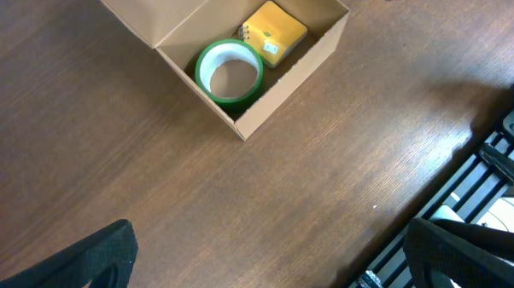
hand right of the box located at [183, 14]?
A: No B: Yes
B
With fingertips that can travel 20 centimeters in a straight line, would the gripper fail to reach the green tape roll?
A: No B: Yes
B
